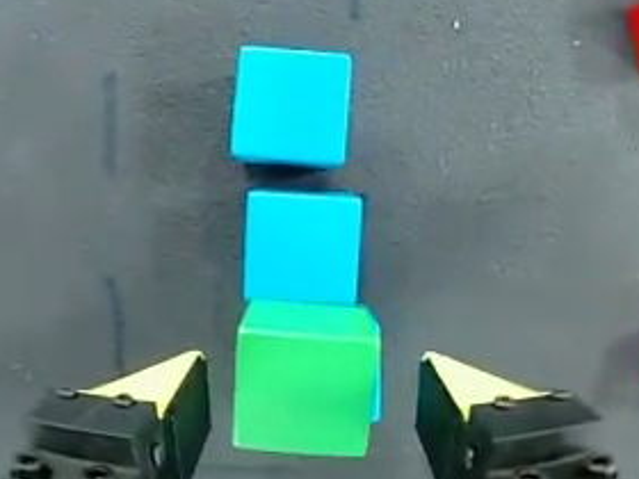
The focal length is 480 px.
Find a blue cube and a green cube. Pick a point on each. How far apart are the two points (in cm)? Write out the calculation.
Blue cube: pixel (293, 94), depth ≈ 12.5 cm
Green cube: pixel (306, 363), depth ≈ 9.5 cm
Difference in the image plane ≈ 6.1 cm
Depth difference = 12.5 - 9.5 = 3.0 cm
Straight-line distance = √(difference in the image plane² + depth difference²) = √(6.1² + 3.0²) = 6.8 cm
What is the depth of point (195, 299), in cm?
15.2
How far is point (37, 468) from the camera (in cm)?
5.8
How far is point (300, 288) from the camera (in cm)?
12.5
